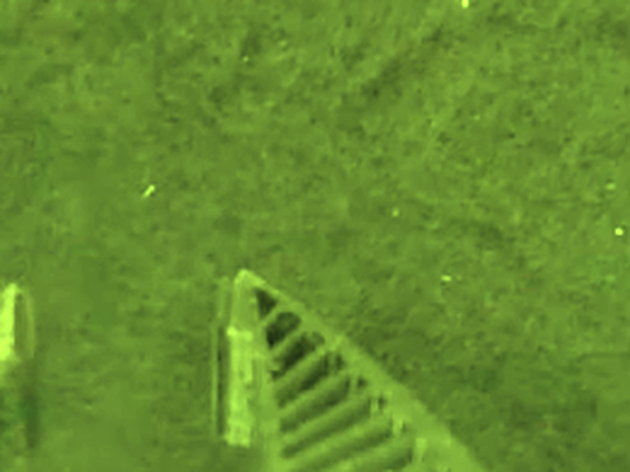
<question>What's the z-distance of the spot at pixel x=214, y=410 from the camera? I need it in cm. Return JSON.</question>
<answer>{"answer_cm": 14.9}</answer>
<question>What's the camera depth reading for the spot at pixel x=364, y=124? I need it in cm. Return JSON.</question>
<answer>{"answer_cm": 15.7}</answer>
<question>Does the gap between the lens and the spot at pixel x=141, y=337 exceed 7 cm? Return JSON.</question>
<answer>{"answer": true}</answer>
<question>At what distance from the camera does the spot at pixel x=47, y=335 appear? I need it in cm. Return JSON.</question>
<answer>{"answer_cm": 14.8}</answer>
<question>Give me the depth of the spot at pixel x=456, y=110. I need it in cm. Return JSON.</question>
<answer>{"answer_cm": 15.8}</answer>
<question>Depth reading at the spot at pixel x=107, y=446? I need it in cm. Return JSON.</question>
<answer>{"answer_cm": 14.7}</answer>
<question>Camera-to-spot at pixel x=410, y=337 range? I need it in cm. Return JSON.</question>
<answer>{"answer_cm": 15.3}</answer>
